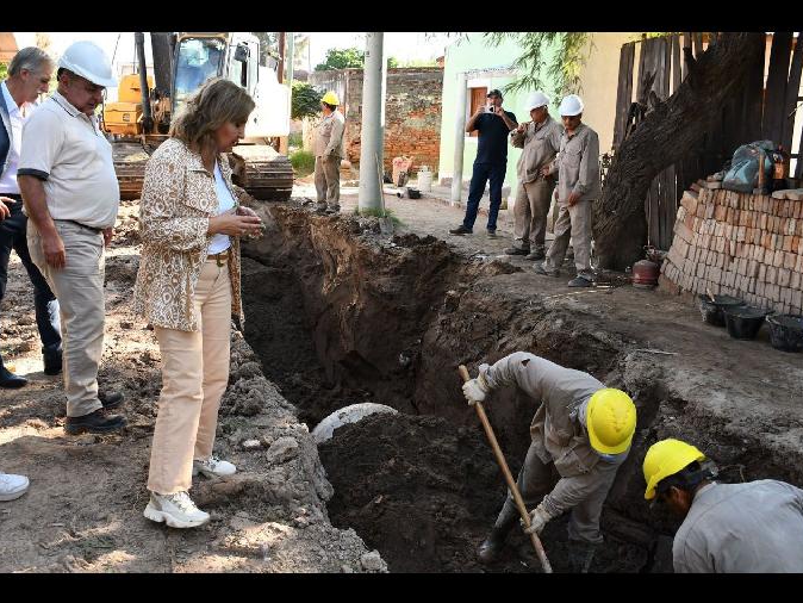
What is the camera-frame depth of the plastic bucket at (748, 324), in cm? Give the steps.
Opposite edges: (724, 315), (767, 315)
Actual size across the line of sight ≈ 34.6 cm
Apparent size = 767 - 724 = 43 px
Focal length ≈ 730 px
Distance from the camera = focal length * actual size / apparent size = 730 * 34.6 / 43 = 587.4 cm
